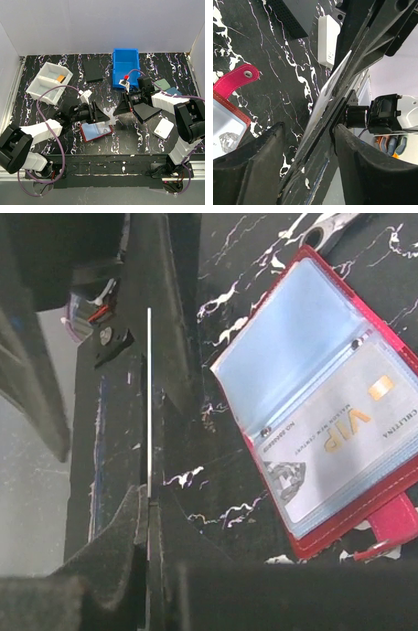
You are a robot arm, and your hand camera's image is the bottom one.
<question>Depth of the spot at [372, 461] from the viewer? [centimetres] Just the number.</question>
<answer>22.8</answer>
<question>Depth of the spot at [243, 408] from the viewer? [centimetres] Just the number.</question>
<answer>30.5</answer>
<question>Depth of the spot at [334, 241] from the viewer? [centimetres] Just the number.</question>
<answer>29.6</answer>
